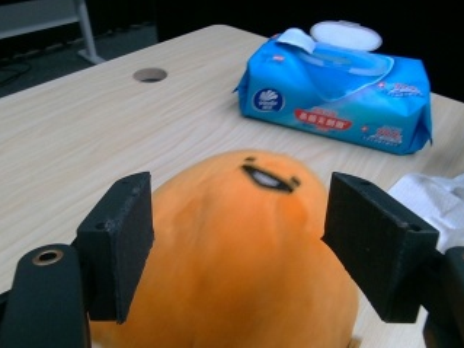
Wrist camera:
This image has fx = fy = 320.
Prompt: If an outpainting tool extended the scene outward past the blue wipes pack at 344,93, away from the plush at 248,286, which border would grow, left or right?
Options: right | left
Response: right

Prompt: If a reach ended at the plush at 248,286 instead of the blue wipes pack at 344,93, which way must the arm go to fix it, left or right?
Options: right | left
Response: right

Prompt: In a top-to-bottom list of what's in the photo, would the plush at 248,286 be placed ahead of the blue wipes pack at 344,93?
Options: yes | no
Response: no

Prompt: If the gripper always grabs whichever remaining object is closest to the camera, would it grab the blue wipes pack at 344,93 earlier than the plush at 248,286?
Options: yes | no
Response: no

